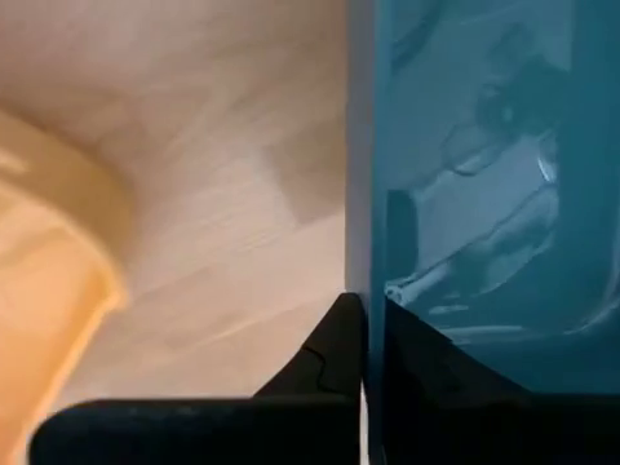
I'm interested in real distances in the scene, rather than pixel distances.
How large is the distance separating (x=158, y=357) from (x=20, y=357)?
74 millimetres

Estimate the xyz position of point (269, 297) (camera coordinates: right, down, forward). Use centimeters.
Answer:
(-2.4, 3.8, 24.3)

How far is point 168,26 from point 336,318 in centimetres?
15.0

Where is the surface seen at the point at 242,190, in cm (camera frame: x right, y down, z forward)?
(-3.4, -2.1, 21.1)

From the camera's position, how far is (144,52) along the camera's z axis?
178 millimetres

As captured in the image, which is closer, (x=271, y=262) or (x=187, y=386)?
(x=271, y=262)

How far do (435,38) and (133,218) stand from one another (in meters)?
0.159

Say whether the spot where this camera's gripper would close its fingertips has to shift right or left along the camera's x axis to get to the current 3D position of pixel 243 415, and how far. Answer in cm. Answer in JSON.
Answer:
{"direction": "left", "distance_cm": 1.8}

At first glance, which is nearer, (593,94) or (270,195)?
(593,94)

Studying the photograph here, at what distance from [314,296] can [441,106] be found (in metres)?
0.132

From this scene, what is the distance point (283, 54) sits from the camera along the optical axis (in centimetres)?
18.6

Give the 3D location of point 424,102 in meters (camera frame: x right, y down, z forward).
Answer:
(0.043, -0.049, 0.156)

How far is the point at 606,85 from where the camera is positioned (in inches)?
6.49

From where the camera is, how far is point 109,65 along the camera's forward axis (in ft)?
0.583

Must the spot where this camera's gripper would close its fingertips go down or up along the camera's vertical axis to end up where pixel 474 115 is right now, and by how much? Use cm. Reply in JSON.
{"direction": "up", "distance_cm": 6.4}

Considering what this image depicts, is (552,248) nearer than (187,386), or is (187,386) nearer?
(552,248)

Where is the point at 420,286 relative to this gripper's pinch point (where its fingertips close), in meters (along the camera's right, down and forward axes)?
(0.034, 0.003, 0.066)

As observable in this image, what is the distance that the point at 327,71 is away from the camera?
19.2 centimetres

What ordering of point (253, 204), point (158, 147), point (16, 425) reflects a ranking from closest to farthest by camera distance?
1. point (158, 147)
2. point (253, 204)
3. point (16, 425)

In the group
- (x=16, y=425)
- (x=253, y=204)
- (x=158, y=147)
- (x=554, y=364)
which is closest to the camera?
(x=554, y=364)

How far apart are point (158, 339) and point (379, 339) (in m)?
0.198

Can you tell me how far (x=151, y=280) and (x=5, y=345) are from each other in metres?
0.090

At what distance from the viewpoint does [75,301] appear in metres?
0.225

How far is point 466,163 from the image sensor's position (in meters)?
0.165

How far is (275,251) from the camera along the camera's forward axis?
0.755 ft

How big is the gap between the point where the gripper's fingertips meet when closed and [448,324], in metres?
0.089

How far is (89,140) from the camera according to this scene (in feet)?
0.624
